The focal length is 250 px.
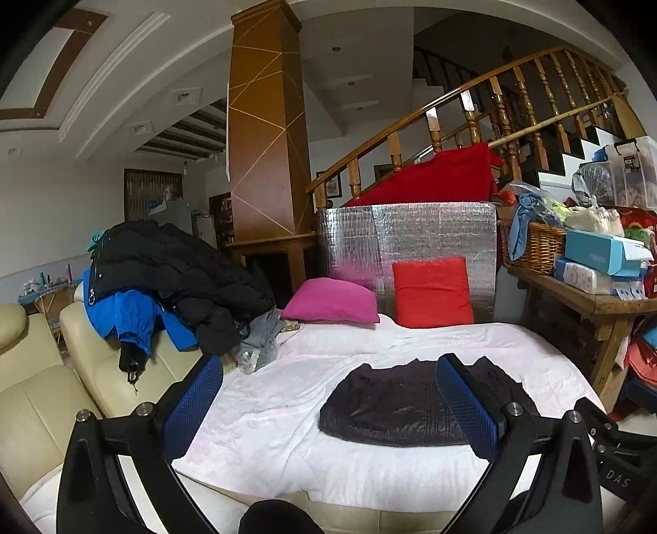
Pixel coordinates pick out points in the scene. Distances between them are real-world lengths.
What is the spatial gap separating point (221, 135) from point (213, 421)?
4625 mm

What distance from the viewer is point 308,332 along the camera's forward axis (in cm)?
100.1

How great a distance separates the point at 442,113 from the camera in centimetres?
295.6

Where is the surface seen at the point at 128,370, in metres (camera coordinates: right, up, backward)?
(-0.543, -0.241, -0.496)

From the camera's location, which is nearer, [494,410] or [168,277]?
[494,410]

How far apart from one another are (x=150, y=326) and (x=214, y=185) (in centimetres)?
497.3

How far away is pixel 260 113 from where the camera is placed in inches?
43.83

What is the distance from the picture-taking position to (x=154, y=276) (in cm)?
63.3

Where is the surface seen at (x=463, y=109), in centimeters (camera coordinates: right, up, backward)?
(82.4, 104.4, -109.0)

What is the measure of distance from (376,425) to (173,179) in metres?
5.319

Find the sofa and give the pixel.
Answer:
(37, 370)

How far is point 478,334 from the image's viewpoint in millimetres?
888

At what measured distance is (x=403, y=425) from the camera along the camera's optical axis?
1.457ft

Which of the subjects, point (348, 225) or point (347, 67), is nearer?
point (348, 225)

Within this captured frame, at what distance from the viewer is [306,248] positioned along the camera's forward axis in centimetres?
130.1

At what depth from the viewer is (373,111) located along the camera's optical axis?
3627 mm

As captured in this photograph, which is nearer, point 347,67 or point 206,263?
point 206,263

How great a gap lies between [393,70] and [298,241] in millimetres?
3006
